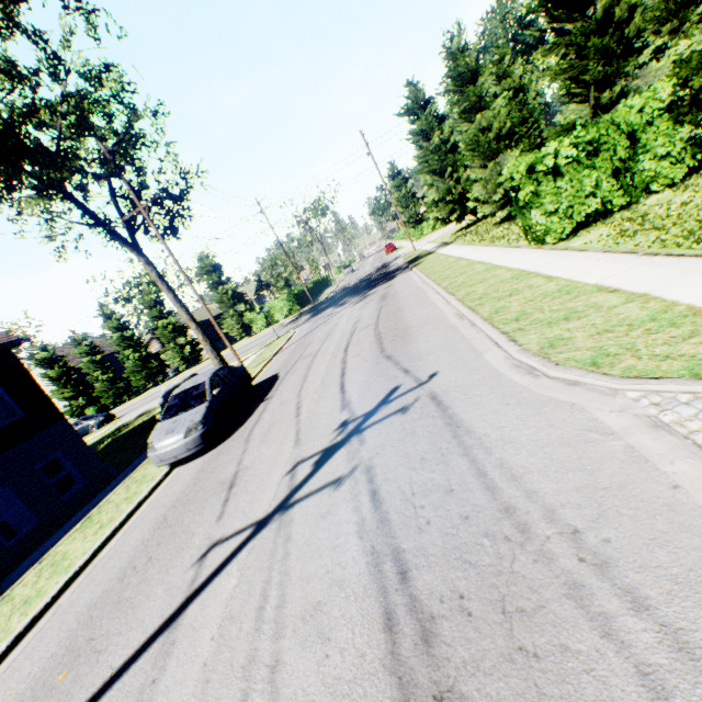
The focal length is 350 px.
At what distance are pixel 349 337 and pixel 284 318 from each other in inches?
1075

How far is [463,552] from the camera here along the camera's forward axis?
3.09 meters

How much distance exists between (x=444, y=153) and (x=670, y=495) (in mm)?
30896

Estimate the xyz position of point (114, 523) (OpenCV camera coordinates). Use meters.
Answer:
(-5.22, 3.81, 7.75)

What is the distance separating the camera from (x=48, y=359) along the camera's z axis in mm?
44188

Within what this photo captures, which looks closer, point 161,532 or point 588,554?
point 588,554

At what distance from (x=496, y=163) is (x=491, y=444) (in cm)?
2020

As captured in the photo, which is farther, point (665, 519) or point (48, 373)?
point (48, 373)

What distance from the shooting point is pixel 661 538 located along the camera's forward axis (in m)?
2.45

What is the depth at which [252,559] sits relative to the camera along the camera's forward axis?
443 cm

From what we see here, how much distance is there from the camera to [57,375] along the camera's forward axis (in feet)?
145

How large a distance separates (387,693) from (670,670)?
1.69 m

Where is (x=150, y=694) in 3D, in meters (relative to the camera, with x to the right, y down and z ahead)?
(-1.92, 3.31, 3.38)

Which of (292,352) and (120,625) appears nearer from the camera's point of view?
(120,625)

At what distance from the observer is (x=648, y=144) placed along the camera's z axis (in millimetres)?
9898

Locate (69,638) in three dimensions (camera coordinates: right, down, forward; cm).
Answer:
(-391, 401, 488)

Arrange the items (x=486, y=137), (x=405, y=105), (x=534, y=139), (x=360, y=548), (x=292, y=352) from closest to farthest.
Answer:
(x=360, y=548) < (x=292, y=352) < (x=486, y=137) < (x=405, y=105) < (x=534, y=139)

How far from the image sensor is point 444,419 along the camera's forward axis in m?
5.19

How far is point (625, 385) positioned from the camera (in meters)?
3.85

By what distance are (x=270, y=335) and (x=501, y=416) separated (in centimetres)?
2870

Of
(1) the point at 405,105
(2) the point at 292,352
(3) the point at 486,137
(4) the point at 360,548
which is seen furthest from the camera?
(1) the point at 405,105

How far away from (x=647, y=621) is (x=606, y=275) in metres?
6.39

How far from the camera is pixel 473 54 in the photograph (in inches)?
741
